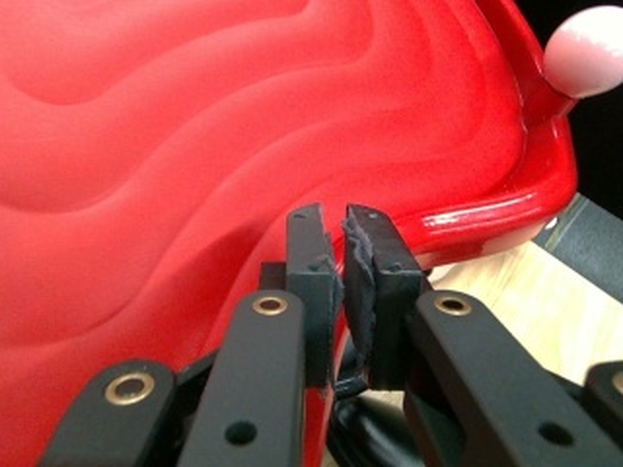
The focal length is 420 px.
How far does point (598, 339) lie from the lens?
501mm

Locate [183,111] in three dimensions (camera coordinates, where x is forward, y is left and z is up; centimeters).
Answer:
(11.4, 3.5, 3.4)

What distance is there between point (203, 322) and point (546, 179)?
0.13 meters

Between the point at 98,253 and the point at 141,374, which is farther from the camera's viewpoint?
the point at 98,253

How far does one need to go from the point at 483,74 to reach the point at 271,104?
108mm

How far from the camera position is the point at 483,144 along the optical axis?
0.18 metres

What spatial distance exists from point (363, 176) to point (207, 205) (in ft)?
0.18

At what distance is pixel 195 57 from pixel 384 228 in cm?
7.4

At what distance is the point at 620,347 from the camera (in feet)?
1.64

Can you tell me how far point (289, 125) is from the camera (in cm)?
13.2

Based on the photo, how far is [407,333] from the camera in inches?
3.05

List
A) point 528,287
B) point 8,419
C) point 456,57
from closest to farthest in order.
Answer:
point 8,419 < point 456,57 < point 528,287

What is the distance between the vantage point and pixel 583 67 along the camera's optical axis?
167 mm

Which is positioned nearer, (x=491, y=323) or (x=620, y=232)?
(x=491, y=323)

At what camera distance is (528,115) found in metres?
0.19

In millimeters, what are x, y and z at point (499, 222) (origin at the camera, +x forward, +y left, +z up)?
(146, -63, 4)

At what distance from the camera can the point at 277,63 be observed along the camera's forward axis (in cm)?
13.3

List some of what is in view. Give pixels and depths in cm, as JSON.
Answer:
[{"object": "red wavy lid", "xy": [123, 146], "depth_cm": 10.4}, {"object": "pink knob", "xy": [592, 49], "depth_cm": 16.3}]
